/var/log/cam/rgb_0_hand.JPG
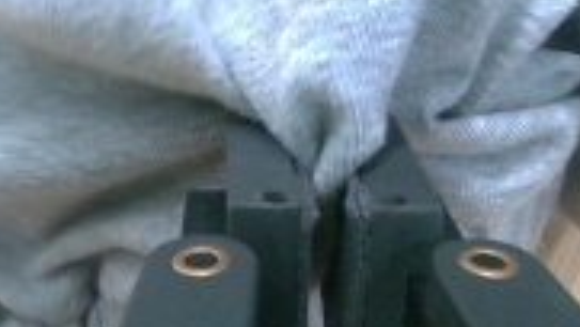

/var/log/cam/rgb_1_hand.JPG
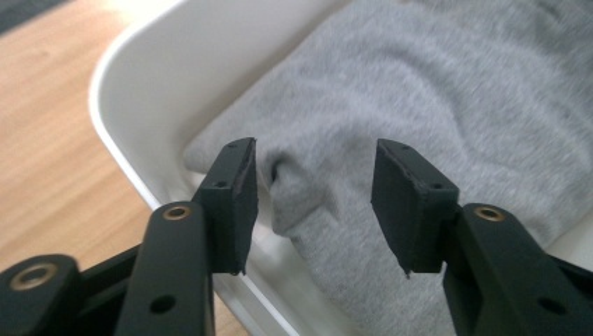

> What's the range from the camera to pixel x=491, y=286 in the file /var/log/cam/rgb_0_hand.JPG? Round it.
Approximately 7 centimeters.
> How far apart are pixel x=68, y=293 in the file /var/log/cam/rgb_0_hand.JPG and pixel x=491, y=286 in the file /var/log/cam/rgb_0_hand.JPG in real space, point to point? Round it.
Approximately 10 centimeters.
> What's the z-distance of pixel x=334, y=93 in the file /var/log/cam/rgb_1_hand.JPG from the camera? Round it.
Approximately 15 centimeters.
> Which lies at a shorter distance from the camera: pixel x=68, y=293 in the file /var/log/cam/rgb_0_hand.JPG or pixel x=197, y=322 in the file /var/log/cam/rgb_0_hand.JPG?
Pixel x=197, y=322 in the file /var/log/cam/rgb_0_hand.JPG.
